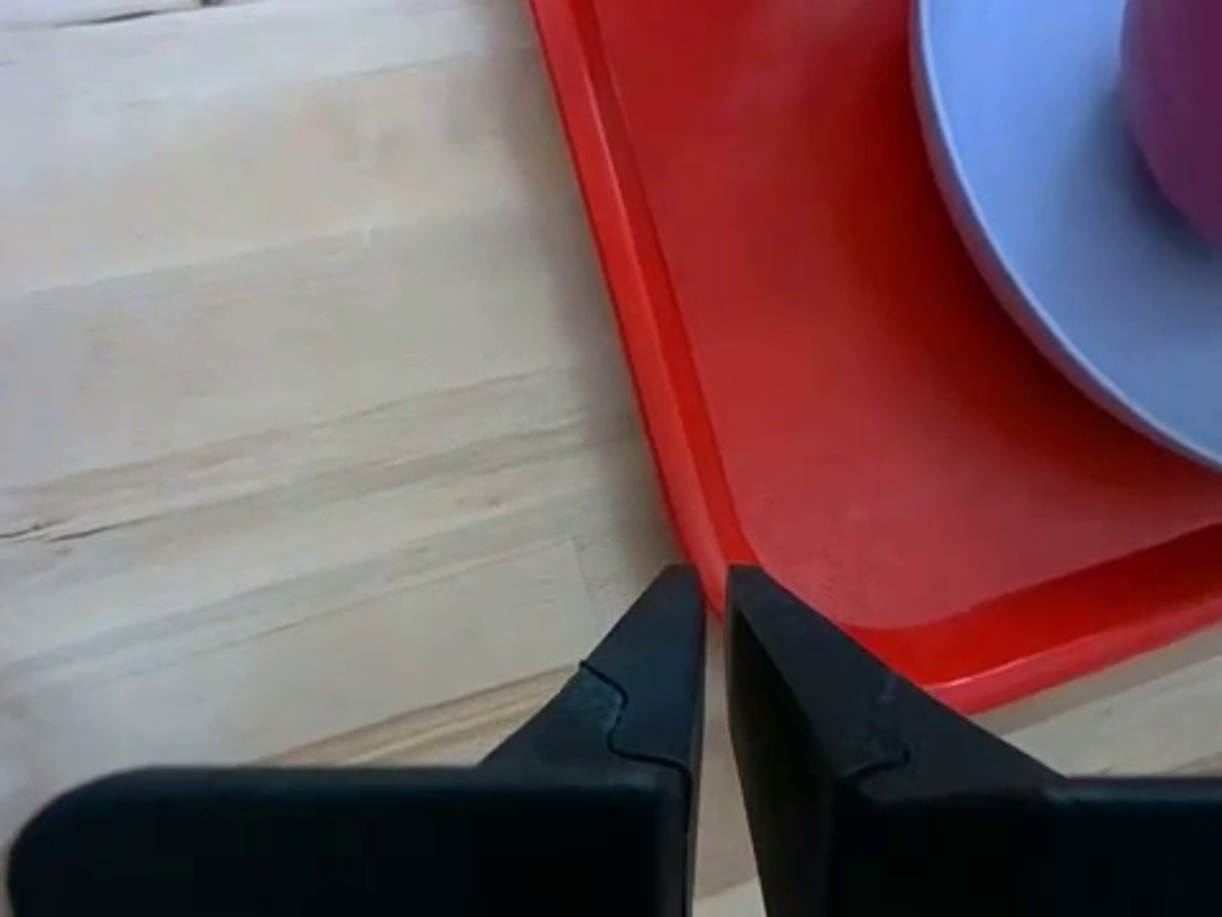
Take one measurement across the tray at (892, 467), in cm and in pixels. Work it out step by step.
Real size ≈ 22.6 cm
Edge pixels: (550, 70), (1183, 635)
Size in pixels = √((1183 - 550)² + (635 - 70)²) = 848 px
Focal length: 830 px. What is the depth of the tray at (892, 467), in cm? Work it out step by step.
Depth = focal length · real size / size in pixels = 830 · 22.6 / 848 = 22.1 cm
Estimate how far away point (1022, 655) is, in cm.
21.6
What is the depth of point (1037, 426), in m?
0.244
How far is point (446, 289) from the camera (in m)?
0.218
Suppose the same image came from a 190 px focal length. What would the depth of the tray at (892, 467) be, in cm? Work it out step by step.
Depth = focal length · real size / size in pixels = 190 · 22.6 / 848 = 5.1 cm
